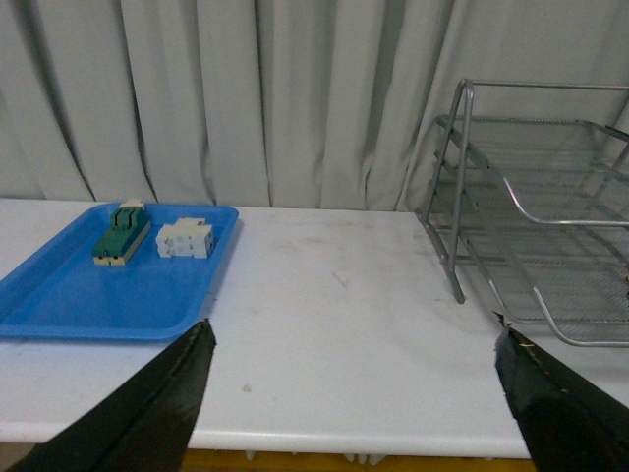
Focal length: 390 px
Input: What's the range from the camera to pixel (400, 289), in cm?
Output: Pixel (400, 289) sits about 55.8 centimetres away.
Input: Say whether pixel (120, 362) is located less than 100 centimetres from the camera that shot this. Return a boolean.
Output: True
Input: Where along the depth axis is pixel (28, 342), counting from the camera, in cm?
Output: Pixel (28, 342) sits about 44.8 centimetres away.
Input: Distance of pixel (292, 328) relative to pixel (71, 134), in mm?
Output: Roughly 559 millimetres.
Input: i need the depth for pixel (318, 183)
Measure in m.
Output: 0.742 metres or so.
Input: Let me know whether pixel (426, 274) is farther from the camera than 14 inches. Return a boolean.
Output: True
